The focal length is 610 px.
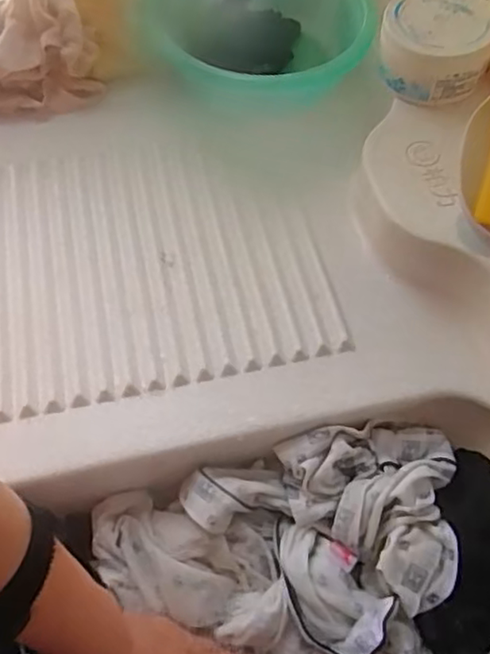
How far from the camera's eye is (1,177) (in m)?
0.57

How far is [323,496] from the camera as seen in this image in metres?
0.48

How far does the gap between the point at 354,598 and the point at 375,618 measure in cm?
1.9

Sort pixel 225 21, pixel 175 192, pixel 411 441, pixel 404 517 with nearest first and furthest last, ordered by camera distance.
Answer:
pixel 404 517 → pixel 411 441 → pixel 175 192 → pixel 225 21

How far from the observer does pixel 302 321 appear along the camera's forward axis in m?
0.50

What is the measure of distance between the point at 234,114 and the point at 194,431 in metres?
0.32

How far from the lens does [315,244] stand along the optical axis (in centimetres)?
53.2

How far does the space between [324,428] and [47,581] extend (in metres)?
0.22

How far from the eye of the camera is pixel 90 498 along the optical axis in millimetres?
494

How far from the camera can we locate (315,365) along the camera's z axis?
48.8 centimetres

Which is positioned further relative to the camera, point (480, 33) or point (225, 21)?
point (225, 21)

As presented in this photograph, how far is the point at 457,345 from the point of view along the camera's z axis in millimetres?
481

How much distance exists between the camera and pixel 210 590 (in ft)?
1.54

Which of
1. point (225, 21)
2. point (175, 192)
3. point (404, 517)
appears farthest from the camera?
point (225, 21)

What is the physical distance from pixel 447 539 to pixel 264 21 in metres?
0.56

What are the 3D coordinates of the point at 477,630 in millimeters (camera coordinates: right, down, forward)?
(158, 205, 440)

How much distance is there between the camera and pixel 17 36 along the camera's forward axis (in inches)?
22.90

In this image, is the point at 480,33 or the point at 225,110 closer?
the point at 480,33

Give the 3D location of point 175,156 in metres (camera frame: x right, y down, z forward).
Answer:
(-0.067, -0.165, 0.582)

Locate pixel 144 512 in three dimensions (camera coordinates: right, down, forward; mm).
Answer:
(-78, 143, 489)

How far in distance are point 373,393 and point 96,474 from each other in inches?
8.54

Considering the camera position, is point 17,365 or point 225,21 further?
point 225,21

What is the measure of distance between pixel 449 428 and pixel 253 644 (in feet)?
0.72
